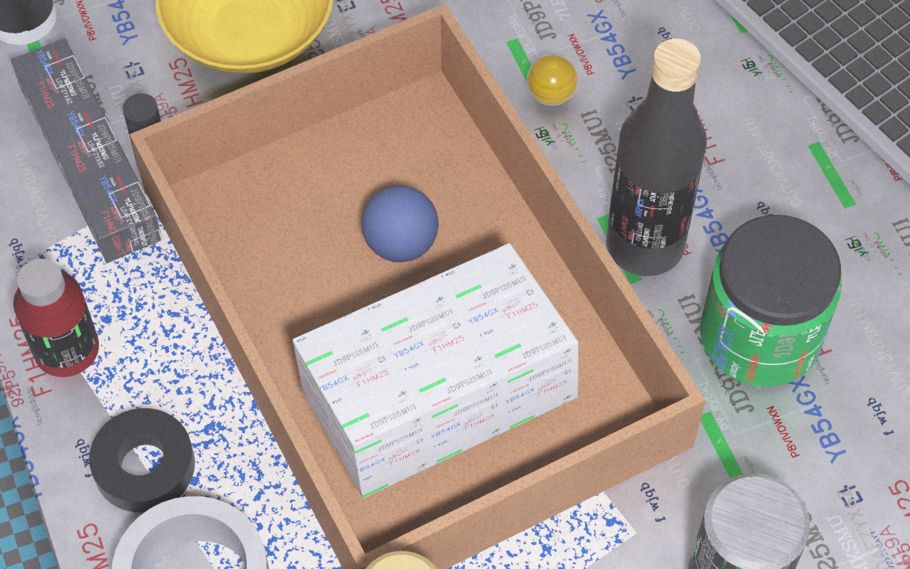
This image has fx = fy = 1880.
quick q: the surface at (754, 495) farther from cam than the ball at (552, 80)?
No
Estimate depth: the box at (437, 368).
4.0 feet
Could you estimate how far the bottle at (658, 167) is from the camera?
4.2 feet
